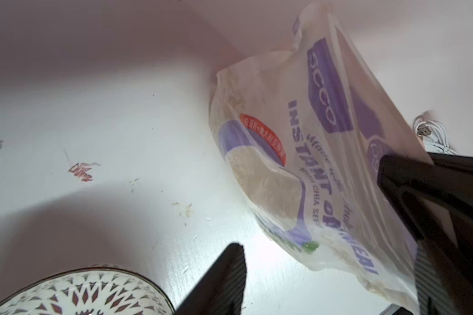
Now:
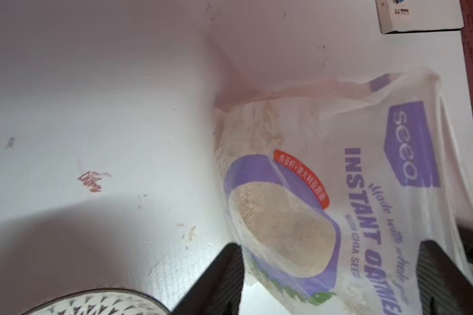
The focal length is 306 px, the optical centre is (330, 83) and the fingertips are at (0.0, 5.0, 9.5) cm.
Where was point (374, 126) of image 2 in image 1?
[301, 75]
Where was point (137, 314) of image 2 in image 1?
[136, 288]
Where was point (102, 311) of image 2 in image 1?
[104, 286]
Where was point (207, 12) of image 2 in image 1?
out of view
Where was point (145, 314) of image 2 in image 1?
[143, 288]
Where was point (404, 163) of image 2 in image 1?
[326, 109]
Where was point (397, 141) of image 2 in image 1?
[316, 86]
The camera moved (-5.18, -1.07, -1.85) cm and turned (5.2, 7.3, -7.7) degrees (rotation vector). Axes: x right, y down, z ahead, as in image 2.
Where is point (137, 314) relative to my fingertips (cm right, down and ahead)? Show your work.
In image 1: (136, 288)
Lens distortion: small
With the camera's turn undone = (136, 288) rotated by (-5.2, -7.3, 7.7) degrees = (25, 320)
Disparity in x = 25 - 137 = -112 px
Pixels from centre = 25 - 330 = -305 px
Depth = (focal length · move right - pixels from centre · move ahead) / disparity = (306 · (-5.18) - (-305) · (-1.85)) / (-112) = (-1585.08 - 564.25) / (-112) = -2149.33 / (-112) = 19.2 cm
Right of the camera ≈ -12.1 cm
Down from the camera ≈ 13.6 cm
From the fingertips = (right, down, depth) - fingertips = (-12.1, 13.6, 19.2) - (0.0, 5.0, 9.5) = (-12.1, 8.6, 9.7) cm
Would closing now pinch that exact spot? no
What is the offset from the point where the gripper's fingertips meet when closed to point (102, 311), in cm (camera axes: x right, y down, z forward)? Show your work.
In image 1: (104, 286)
Lens distortion: small
With the camera's turn undone = (104, 286) rotated by (-5.2, -7.3, 7.7) degrees = (-16, 316)
Disparity in x = -16 - 102 = -118 px
Pixels from centre = -16 - 330 = -346 px
Depth = (focal length · move right - pixels from centre · move ahead) / disparity = (306 · (-5.18) - (-346) · (-1.85)) / (-118) = (-1585.08 - 640.1) / (-118) = -2225.18 / (-118) = 18.9 cm
Right of the camera ≈ -14.2 cm
Down from the camera ≈ 13.2 cm
From the fingertips = (right, down, depth) - fingertips = (-14.2, 13.2, 18.9) - (0.0, 5.0, 9.5) = (-14.2, 8.2, 9.4) cm
Would closing now pinch that exact spot? no
